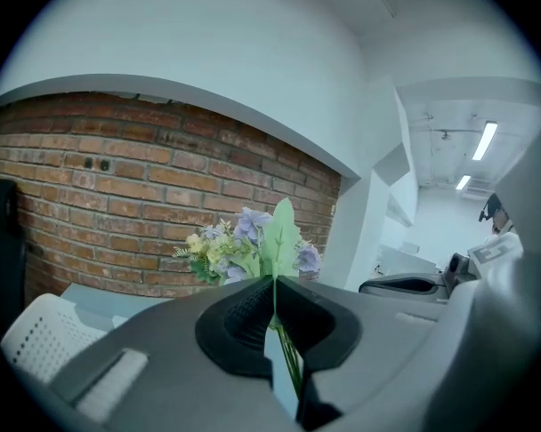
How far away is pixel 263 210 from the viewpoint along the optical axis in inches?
20.91

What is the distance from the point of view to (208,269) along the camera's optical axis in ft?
0.991

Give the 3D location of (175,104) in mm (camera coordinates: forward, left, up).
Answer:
(297, 303, 353)

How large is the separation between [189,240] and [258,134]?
1.414 feet

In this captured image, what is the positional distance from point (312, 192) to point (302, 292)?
62.8cm

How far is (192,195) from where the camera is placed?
1.284 feet

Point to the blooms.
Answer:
[244, 246]

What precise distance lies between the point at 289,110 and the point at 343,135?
31.2 centimetres

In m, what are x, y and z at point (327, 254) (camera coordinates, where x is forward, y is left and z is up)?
(0.786, -0.352, -0.244)

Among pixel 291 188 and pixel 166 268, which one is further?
pixel 291 188

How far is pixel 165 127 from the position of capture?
0.998 ft

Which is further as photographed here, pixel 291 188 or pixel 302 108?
pixel 291 188

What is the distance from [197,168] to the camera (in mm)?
382

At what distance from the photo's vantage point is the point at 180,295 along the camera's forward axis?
41.3 cm

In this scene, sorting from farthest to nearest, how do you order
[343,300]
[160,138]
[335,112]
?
[335,112], [160,138], [343,300]

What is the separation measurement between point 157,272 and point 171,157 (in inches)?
15.07

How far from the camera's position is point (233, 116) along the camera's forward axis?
0.349 metres

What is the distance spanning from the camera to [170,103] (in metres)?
0.287
